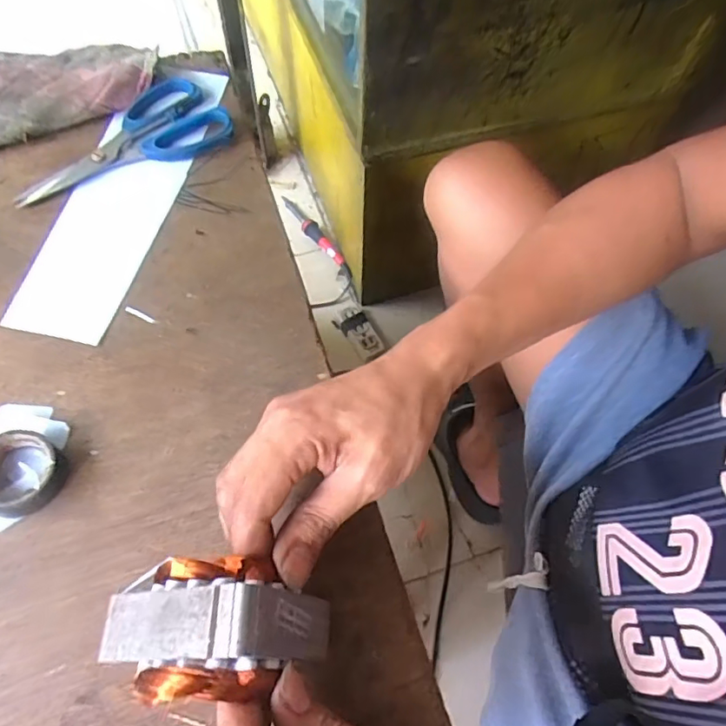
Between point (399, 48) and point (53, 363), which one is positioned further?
point (399, 48)

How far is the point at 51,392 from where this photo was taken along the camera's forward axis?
13.57 inches

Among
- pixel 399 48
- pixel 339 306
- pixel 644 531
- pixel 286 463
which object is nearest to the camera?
pixel 286 463

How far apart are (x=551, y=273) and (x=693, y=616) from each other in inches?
7.82

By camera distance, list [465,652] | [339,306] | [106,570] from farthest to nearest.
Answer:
[339,306], [465,652], [106,570]

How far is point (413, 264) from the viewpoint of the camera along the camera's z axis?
909mm

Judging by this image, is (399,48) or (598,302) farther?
(399,48)

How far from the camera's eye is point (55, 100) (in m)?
0.444

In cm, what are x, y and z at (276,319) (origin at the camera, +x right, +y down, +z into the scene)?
(-6.1, -3.1, 38.1)

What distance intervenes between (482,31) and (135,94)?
0.358 meters

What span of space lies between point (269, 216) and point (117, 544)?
0.256 metres

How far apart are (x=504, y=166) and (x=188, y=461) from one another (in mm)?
346

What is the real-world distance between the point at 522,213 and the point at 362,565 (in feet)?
1.047

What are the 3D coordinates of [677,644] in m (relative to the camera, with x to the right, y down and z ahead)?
(0.170, 0.152, 0.290)

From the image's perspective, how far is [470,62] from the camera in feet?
1.940

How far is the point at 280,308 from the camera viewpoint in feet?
1.260

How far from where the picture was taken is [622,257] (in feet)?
1.103

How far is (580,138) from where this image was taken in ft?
2.516

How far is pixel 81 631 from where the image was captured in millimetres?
282

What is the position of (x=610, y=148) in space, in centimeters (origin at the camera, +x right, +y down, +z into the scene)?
(37.6, -32.7, 81.9)

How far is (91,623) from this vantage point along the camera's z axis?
283 millimetres

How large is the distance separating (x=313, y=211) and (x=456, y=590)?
73.9 cm

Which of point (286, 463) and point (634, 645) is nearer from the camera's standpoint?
point (286, 463)
